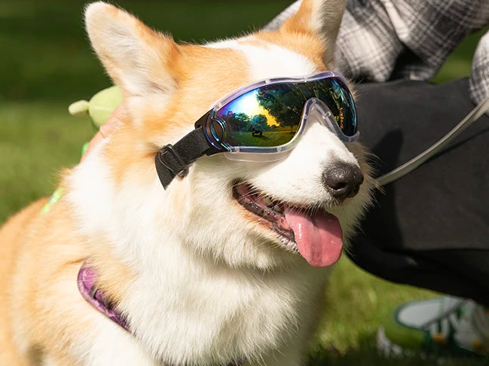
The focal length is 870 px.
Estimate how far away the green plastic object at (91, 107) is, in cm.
253.9
